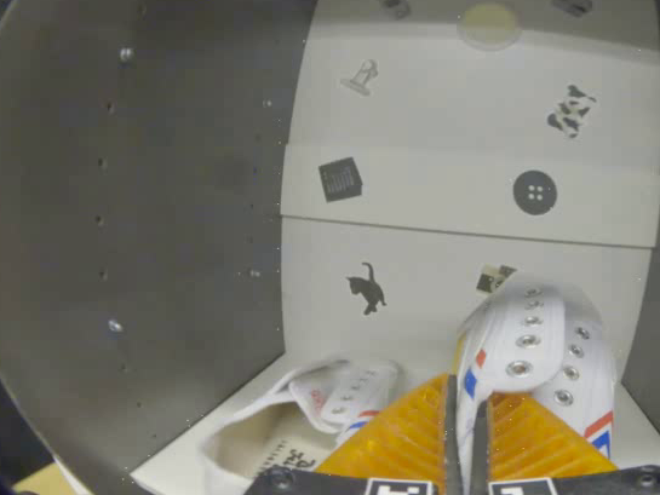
From where the camera stands, is the cat at pixel (368, 289) or pixel (223, 193) closer?
pixel (223, 193)
How far is the open shoe cabinet at pixel (156, 177) from me, looking through this camera, in m?
roughly 0.225 metres
Report the depth value at pixel (331, 58). Give it in m.
roughly 0.330 metres
In terms of depth, which comes first from the camera: the button at pixel (534, 193) or the black square at pixel (339, 177)?
the button
